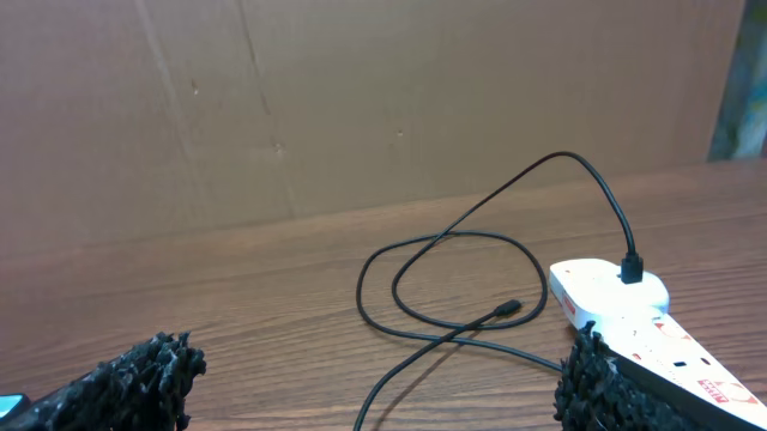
how much distance between gripper fingers and the connector at (632, 263)
Report lengths in cm. Answer: 26.2 centimeters
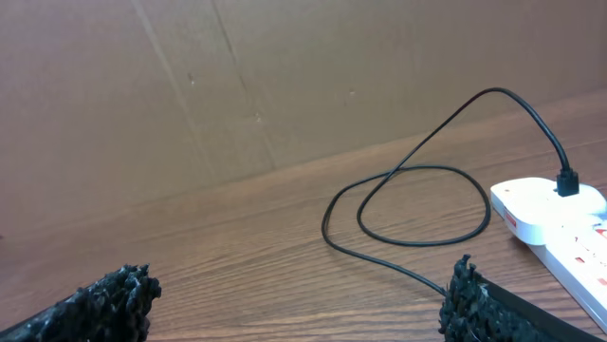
how much distance between gripper fingers and the connector
Report lengths in cm. Answer: 28.0 centimeters
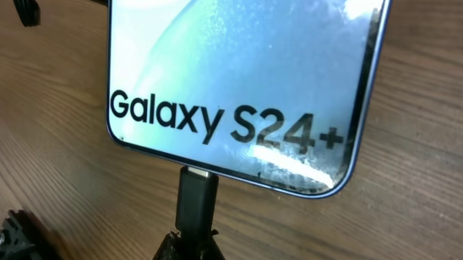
how much distance between gripper fingers and the phone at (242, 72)
Report lengths in cm. Answer: 6.1 centimeters
